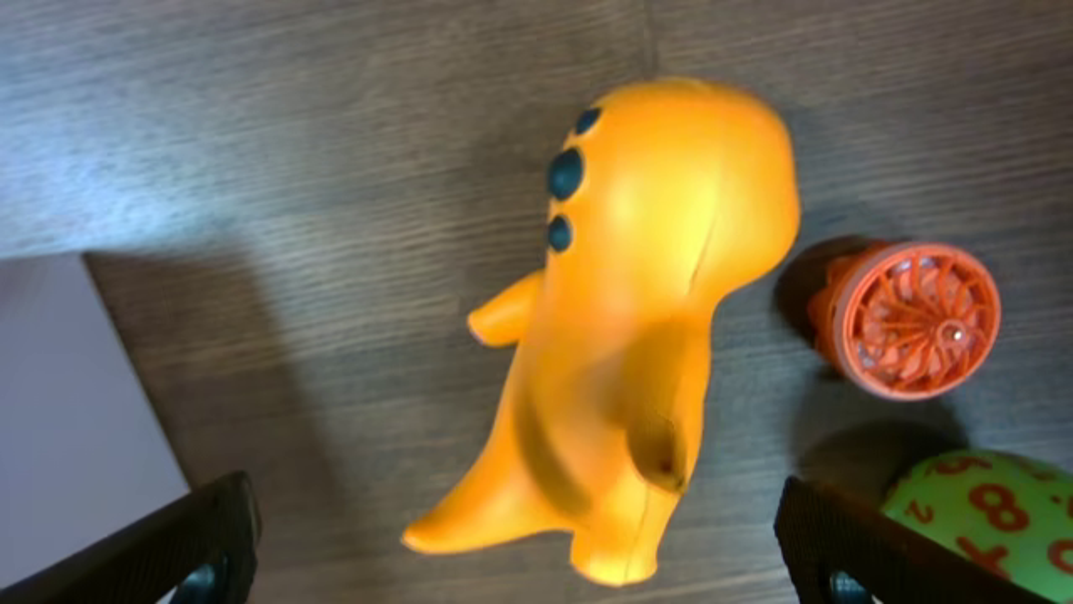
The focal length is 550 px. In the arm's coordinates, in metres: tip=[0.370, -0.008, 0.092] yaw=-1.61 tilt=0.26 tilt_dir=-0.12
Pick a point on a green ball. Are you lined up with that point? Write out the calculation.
Green ball: pixel (984, 500)
Going straight down, the gripper lands at: (527, 397)
Gap right in the image ≈ 0.135 m
Gap up in the image ≈ -0.034 m
Image right, in the arm's axes = (cos(yaw), sin(yaw)) = (cos(-1.61), sin(-1.61)) = (-0.039, -0.999)
Image up, in the arm's axes = (-sin(yaw), cos(yaw)) = (0.999, -0.039)
Move = gap right × image right + gap up × image up = 0.135 × (-0.039, -0.999) + (-0.034) × (0.999, -0.039) = (-0.039, -0.134) m
Goal = tip + move = (0.370, -0.008) + (-0.039, -0.134) = (0.331, -0.142) m
Distance to move = √((-0.039)² + (-0.134)²) = 0.140 m
Lined up (within 0.02 m)? 0.140 ≥ 0.02, so no
